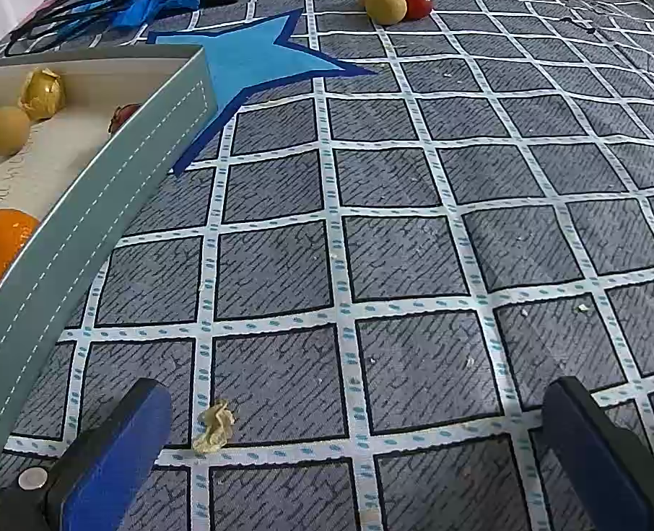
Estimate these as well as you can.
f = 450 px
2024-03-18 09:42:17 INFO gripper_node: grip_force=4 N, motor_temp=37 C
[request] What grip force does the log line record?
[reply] 4 N
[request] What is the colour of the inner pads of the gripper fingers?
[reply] Dark blue
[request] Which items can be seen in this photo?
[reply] A box with round items inside, a star cutout, a patterned cloth, a crumpled scrap, small round objects and gripper fingers
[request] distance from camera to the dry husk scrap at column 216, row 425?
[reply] around 112mm
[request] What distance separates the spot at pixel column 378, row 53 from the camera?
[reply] around 228mm
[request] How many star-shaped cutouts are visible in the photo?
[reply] There is one star-shaped cutout.
